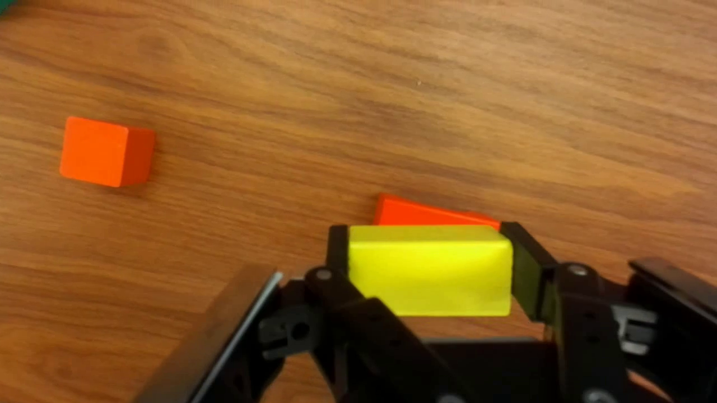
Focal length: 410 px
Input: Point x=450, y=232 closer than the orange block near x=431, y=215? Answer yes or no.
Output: yes
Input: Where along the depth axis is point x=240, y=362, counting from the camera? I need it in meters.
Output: ~0.094 meters
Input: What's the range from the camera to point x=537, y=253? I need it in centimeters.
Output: ~13.4 centimeters
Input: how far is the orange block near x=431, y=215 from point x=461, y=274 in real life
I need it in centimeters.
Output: ~6.4 centimeters
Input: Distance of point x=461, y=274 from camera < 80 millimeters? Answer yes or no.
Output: no
